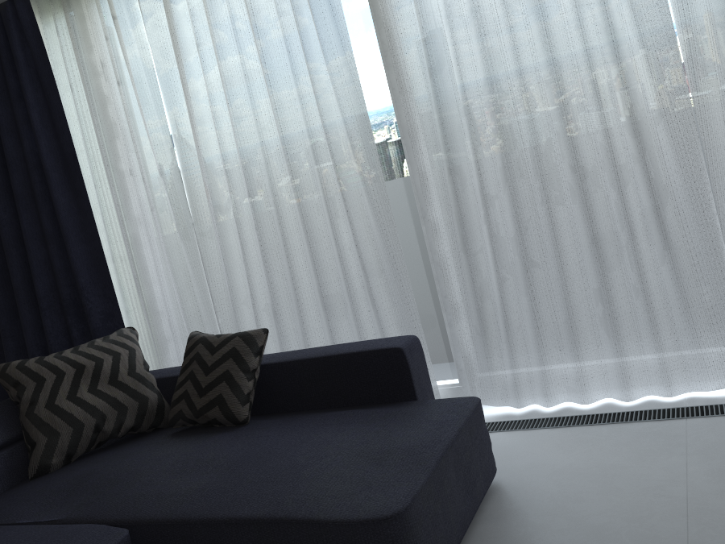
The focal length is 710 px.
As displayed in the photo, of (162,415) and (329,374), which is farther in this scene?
(162,415)

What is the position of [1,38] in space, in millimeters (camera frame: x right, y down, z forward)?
(-2026, -1308, 3896)

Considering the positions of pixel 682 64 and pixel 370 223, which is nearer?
pixel 682 64

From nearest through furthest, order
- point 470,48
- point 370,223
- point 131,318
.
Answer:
point 470,48, point 370,223, point 131,318

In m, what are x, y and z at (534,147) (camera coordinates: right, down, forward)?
(0.70, -0.51, 2.86)

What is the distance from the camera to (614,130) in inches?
108

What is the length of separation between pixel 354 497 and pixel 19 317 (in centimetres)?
314

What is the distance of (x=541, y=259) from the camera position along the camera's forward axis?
9.73 ft

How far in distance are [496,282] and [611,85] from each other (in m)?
0.92

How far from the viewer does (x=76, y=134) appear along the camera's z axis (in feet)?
12.9

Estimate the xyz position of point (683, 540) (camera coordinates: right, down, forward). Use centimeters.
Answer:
(84, 70, 192)

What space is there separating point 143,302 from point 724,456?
286 centimetres

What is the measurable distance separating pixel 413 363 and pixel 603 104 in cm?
124

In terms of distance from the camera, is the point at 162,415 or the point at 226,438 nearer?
the point at 226,438

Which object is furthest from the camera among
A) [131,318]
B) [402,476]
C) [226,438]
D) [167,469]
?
[131,318]

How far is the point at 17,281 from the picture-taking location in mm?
4149

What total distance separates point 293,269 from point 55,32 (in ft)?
6.35

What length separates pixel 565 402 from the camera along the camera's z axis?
3.10 meters

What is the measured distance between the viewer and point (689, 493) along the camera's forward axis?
2140 millimetres

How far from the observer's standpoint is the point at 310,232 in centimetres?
339

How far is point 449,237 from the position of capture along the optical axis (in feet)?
10.2

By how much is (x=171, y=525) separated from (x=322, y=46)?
6.86 ft

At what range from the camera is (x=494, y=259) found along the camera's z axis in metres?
3.02
